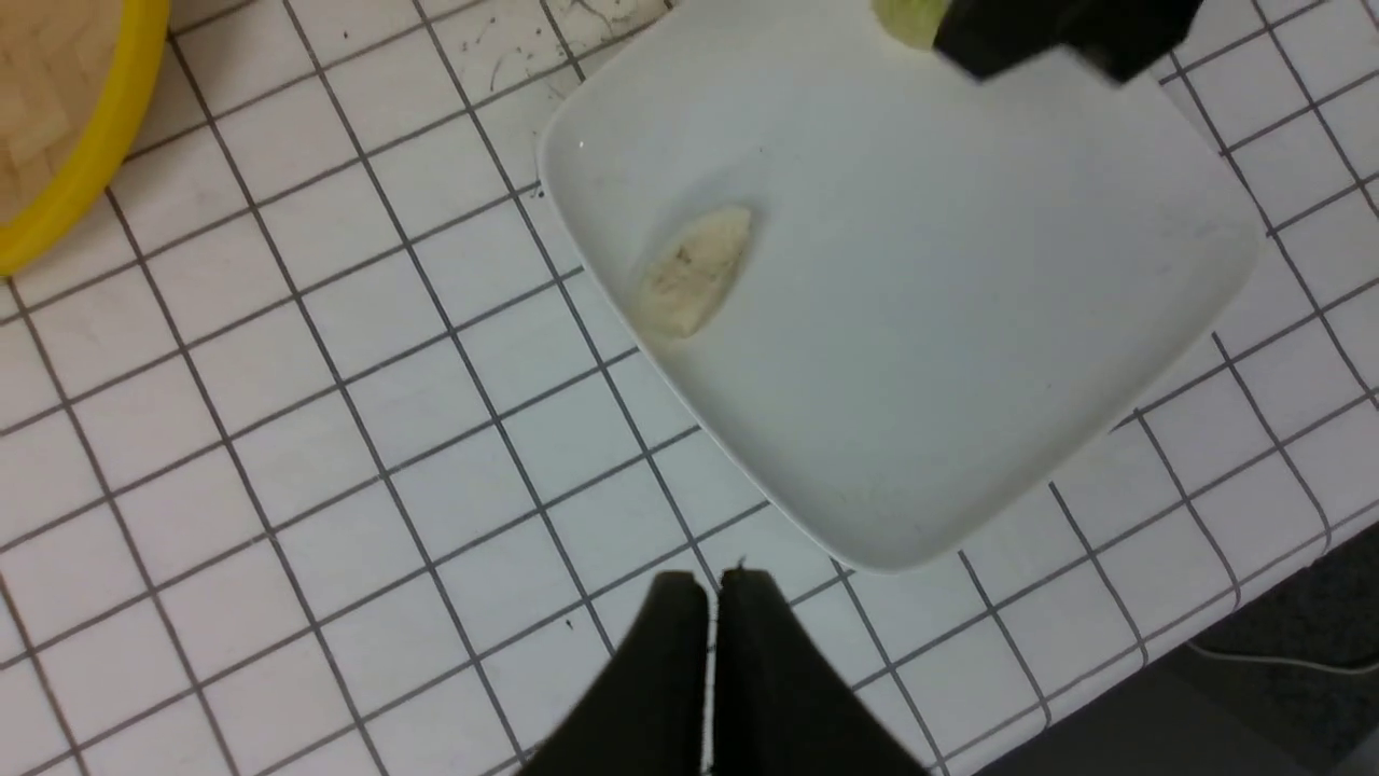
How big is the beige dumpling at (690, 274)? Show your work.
Real size ≈ 5.7 cm
Opposite edges: (655, 331), (733, 206)
Size in the image = √((733 - 655)² + (331 - 206)²) = 147 px
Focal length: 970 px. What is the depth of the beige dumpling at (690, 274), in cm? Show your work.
Depth = focal length × real size / size in the image = 970 × 5.7 / 147 = 37.6 cm
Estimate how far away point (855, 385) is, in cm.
39.7
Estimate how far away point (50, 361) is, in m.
0.379
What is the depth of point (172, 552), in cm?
37.3
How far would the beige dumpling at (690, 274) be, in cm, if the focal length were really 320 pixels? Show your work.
Depth = focal length × real size / size in the image = 320 × 5.7 / 147 = 12.4 cm
